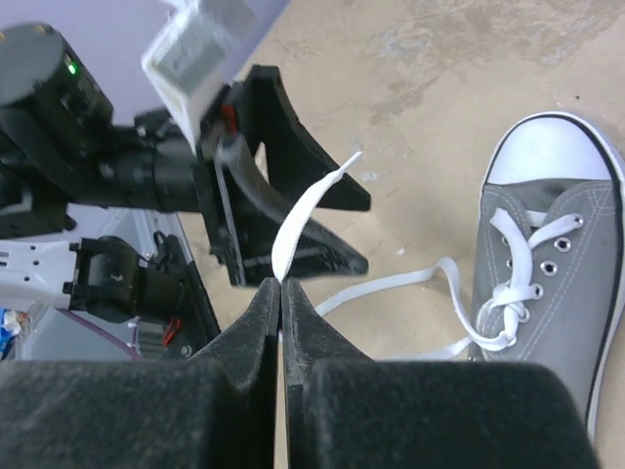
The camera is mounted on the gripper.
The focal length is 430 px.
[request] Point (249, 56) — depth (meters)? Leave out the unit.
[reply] 0.655
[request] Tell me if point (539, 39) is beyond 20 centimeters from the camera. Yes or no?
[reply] Yes
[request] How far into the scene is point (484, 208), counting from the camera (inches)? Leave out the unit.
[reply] 11.9
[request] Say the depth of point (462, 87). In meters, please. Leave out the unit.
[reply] 0.383
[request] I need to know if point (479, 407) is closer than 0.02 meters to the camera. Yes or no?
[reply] No
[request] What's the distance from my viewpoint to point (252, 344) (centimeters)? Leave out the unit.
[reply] 8.5
